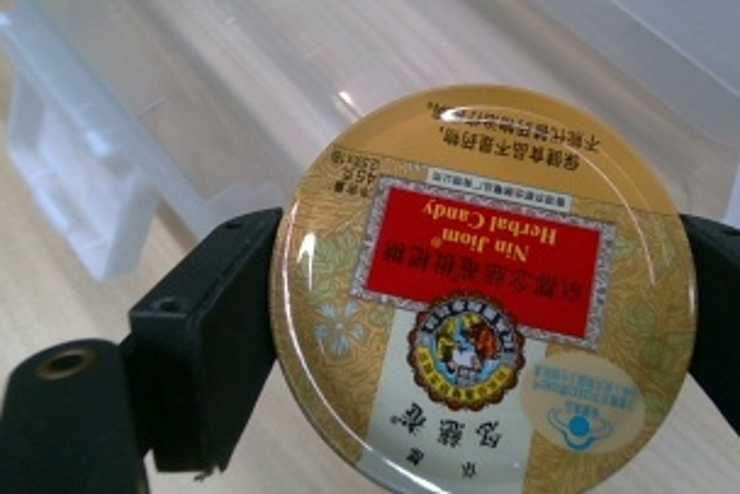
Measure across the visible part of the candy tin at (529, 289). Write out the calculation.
Actual span: about 6.3 cm
Endpoints: (273, 289), (692, 289)
Apparent span = 692 - 273 = 419 px
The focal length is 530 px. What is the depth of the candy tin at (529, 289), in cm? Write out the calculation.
Distance from the camera = focal length * actual span / apparent span = 530 * 6.3 / 419 = 8.0 cm
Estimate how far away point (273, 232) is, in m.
0.088
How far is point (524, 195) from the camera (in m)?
0.082
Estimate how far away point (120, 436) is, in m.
0.050
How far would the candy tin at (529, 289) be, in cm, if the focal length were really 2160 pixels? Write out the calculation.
Distance from the camera = focal length * actual span / apparent span = 2160 * 6.3 / 419 = 32.5 cm
